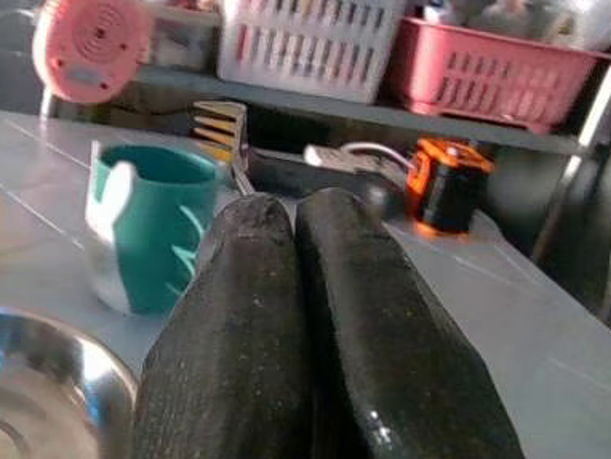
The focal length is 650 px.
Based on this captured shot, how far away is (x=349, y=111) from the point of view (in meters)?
0.854

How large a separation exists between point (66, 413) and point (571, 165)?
836 mm

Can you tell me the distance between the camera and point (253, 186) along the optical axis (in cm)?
68.0

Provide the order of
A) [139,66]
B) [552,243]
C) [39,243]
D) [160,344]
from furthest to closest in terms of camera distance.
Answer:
[552,243], [139,66], [39,243], [160,344]

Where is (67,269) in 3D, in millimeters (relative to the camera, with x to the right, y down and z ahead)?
(-166, 28, 437)

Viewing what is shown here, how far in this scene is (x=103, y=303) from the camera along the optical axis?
406mm

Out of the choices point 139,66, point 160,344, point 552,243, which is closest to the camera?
point 160,344

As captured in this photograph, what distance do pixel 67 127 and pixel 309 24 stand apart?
33.1 centimetres

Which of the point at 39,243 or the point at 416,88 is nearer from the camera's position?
the point at 39,243

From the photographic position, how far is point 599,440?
0.416m

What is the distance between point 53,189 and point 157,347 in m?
0.548

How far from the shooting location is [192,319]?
0.218ft

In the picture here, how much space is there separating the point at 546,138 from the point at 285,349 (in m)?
0.924

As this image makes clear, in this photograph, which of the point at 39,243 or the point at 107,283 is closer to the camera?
the point at 107,283

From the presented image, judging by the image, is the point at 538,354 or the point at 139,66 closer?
the point at 538,354

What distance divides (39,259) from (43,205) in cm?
10.6

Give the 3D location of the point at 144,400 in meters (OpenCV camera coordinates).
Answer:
(-0.015, 0.016, 0.061)

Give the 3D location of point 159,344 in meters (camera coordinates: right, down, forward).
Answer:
(-0.015, 0.012, 0.067)

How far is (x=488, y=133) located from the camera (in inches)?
35.34

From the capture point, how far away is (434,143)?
2.329 ft

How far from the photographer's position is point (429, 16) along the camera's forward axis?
829 millimetres

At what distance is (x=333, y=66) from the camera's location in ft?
2.738
